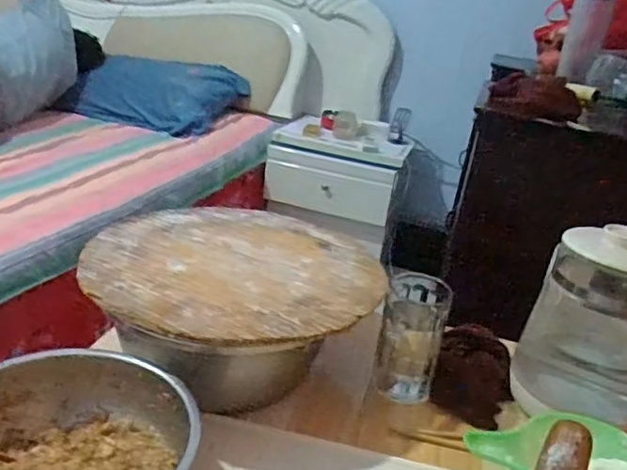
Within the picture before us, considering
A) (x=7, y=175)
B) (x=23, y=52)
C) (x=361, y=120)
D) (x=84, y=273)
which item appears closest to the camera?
(x=84, y=273)

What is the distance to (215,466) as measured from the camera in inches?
22.98

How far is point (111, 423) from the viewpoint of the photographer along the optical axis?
1.954 ft

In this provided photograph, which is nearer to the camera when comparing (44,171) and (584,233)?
(584,233)

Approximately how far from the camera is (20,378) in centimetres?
57.5

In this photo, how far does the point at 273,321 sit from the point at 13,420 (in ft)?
0.88

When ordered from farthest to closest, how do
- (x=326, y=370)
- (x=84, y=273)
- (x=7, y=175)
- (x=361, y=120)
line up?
(x=361, y=120), (x=7, y=175), (x=326, y=370), (x=84, y=273)

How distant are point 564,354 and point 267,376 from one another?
36.9 centimetres

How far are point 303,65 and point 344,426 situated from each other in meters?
1.75

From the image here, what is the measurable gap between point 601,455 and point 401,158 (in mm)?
1353

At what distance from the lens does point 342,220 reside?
79.56 inches

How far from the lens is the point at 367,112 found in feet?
7.44

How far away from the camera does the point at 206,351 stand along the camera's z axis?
597 mm

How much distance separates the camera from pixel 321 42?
2.28 metres

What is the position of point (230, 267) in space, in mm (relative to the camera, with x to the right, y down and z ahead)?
(-98, 39, 703)

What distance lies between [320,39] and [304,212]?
2.341ft

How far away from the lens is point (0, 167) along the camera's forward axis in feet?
4.55

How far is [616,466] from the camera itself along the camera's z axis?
626mm

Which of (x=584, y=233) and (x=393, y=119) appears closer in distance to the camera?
(x=584, y=233)

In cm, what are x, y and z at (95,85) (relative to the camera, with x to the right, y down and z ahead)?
(-72.9, -50.1, 197.5)

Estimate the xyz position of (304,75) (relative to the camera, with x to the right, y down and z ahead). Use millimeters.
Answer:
(-36, -613, 2274)

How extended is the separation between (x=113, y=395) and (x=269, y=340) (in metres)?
0.17

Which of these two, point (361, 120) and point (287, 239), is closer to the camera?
point (287, 239)
